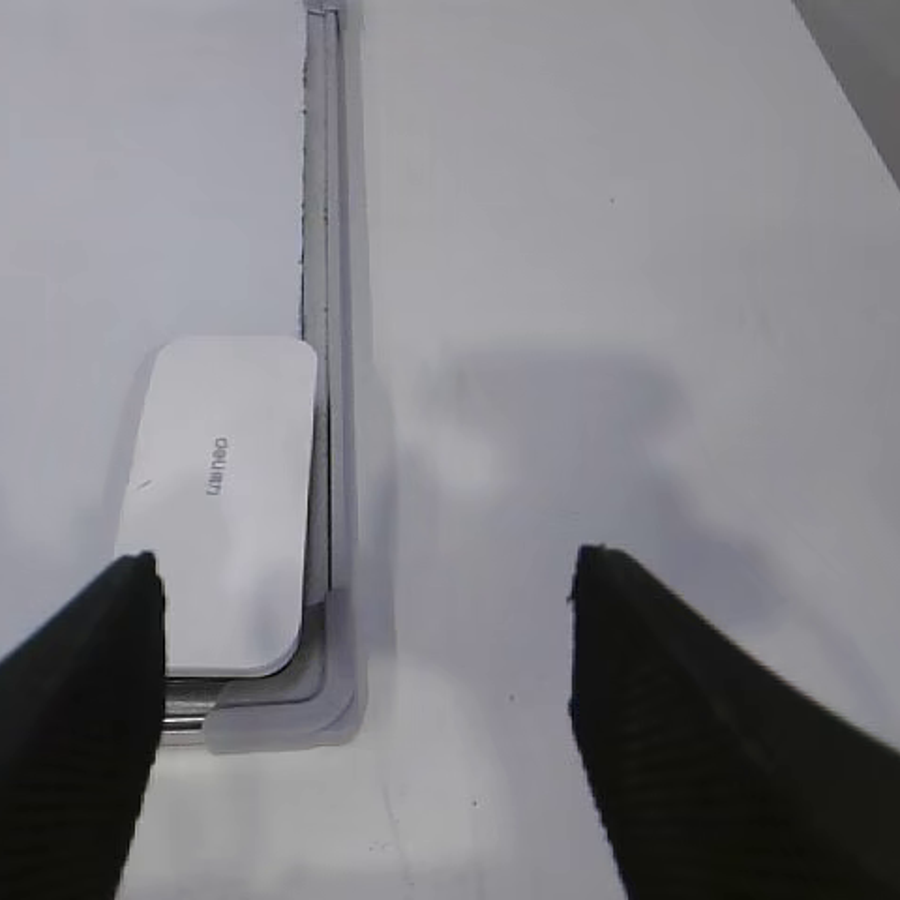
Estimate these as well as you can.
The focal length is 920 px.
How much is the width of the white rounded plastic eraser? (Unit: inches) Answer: 2.4 inches
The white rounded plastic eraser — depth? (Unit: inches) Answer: 12.6 inches
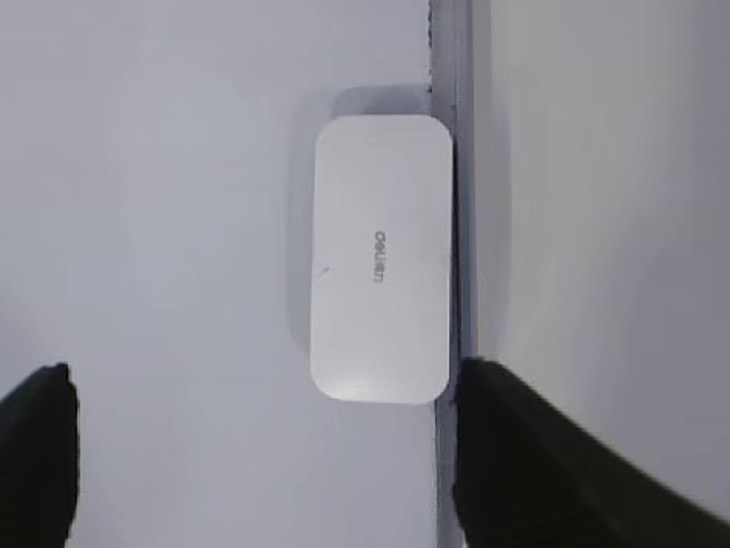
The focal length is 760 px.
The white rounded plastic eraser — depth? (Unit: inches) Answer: 13.4 inches
